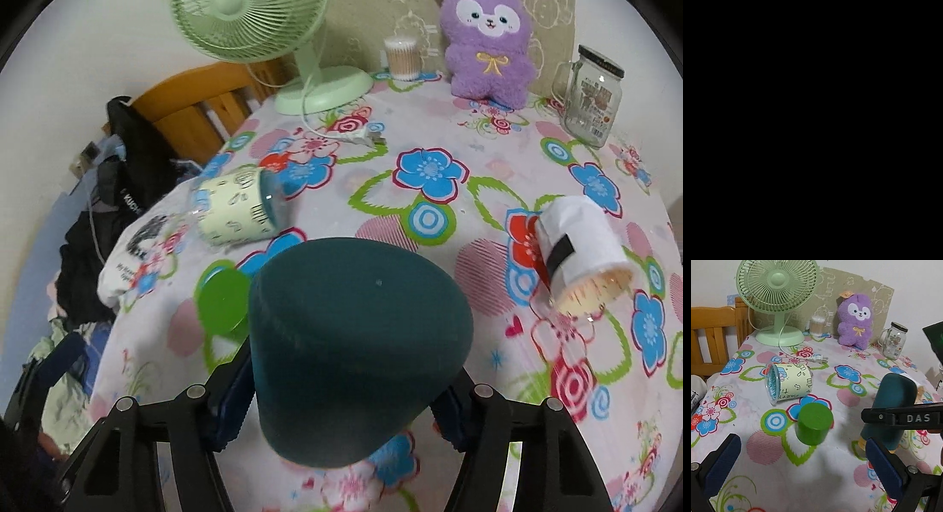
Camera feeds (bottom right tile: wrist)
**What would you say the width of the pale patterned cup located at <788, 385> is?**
6.3 cm

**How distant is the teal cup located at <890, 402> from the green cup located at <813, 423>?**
10.7 cm

